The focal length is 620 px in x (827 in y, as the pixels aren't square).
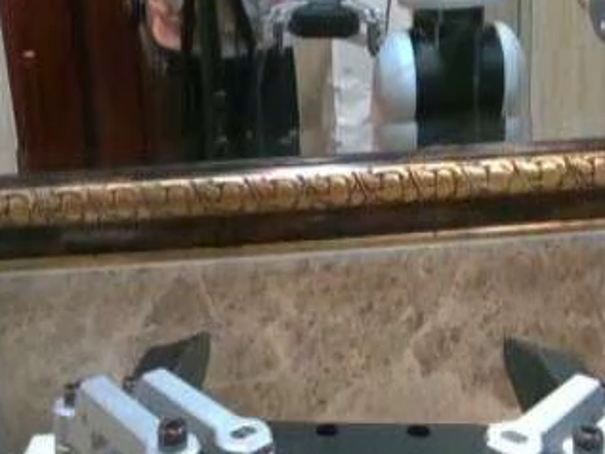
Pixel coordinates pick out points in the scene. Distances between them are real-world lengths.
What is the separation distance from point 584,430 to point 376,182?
0.252 meters

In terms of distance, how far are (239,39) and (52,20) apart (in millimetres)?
475

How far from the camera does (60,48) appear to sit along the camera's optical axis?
4.447ft

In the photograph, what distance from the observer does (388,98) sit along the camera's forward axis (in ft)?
2.663

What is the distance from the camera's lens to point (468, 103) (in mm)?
812

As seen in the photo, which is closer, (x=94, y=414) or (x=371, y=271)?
(x=94, y=414)

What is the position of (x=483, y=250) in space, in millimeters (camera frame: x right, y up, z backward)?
(111, -10, -374)

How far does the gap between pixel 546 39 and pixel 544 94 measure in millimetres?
150

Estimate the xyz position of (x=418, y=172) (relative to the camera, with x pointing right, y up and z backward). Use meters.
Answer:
(0.069, 0.024, -0.357)

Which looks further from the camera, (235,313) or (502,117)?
(502,117)

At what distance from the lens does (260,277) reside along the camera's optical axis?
1.255ft

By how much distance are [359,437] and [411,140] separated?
2.243 ft

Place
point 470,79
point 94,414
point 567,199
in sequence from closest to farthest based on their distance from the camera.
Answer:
point 94,414, point 567,199, point 470,79

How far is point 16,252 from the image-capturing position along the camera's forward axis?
382 millimetres

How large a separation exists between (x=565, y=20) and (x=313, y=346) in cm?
204.2

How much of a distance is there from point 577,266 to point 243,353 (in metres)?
0.211

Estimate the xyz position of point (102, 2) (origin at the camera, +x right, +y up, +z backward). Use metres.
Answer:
(-0.439, 0.371, -1.338)

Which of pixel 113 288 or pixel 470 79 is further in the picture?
pixel 470 79

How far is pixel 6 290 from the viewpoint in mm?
390

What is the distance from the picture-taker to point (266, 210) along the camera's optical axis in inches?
14.41

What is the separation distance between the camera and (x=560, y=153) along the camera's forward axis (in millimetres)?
355

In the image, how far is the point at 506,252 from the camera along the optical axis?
374mm

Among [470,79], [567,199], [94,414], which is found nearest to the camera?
[94,414]
